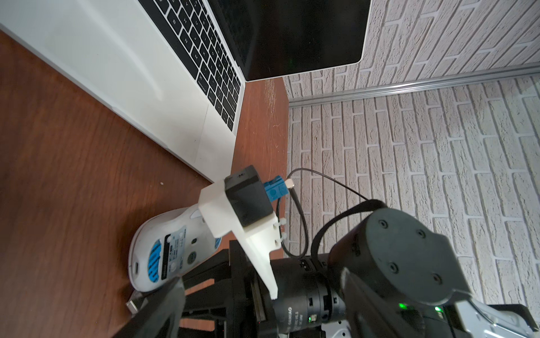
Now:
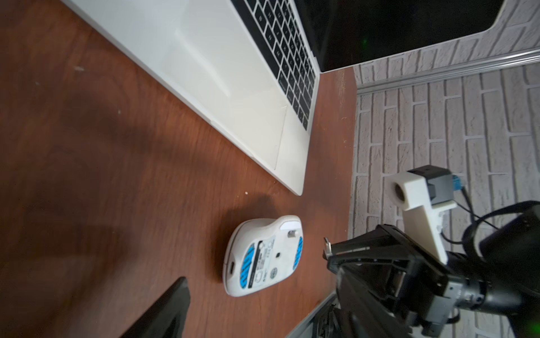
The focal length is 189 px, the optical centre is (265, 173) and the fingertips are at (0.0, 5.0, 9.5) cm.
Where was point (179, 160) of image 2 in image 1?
[72, 142]
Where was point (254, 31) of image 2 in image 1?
[167, 32]
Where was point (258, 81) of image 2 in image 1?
[174, 78]
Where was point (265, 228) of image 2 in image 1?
[173, 221]
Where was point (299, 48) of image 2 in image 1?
[220, 56]
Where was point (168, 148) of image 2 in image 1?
[57, 128]
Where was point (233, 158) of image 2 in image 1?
[144, 148]
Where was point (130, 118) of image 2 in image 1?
[3, 90]
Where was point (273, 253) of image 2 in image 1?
[187, 241]
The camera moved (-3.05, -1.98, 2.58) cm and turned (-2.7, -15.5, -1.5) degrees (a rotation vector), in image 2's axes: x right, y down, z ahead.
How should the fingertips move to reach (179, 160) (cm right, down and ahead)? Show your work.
In image 1: (72, 142)
Lens distortion: small
With the camera's turn undone = (72, 142) rotated by (2.7, 15.5, 1.5) degrees = (155, 136)
Parallax in x = 155 - 179 = -24 px
Pixels from centre = 155 - 265 = -110 px
Depth = (focal length × move right - pixels from centre × move ahead) / parallax = (189 × (-3.05) - (-110) × 2.58) / (-24) = (-576.45 - (-283.8)) / (-24) = -292.65 / (-24) = 12.2 cm
Right of the camera = (x - centre x) × depth / focal length = (179 - 265) × 12.2 / 189 = -5.6 cm
Down from the camera = (y - centre y) × depth / focal length = (160 - 173) × 12.2 / 189 = -0.8 cm
From the fingertips = (right, down, depth) - fingertips = (-5.6, -0.8, 12.2) - (0.0, 5.0, 9.5) = (-5.6, -5.8, 2.7) cm
Between the fingers? no
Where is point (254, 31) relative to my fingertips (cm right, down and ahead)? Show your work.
In image 1: (167, 32)
Lens distortion: small
With the camera's turn undone = (167, 32) rotated by (2.7, 15.5, 1.5) degrees = (226, 30)
Parallax in x = 226 - 254 = -28 px
Pixels from centre = 226 - 265 = -39 px
Depth = (focal length × move right - pixels from centre × move ahead) / parallax = (189 × (-3.05) - (-39) × 2.58) / (-28) = (-576.45 - (-100.62)) / (-28) = -475.83 / (-28) = 17.0 cm
Right of the camera ≈ -1.0 cm
Down from the camera ≈ -12.0 cm
From the fingertips = (right, down, depth) - fingertips = (-1.0, -12.0, 17.0) - (0.0, 5.0, 9.5) = (-1.0, -17.0, 7.5) cm
Between the fingers? no
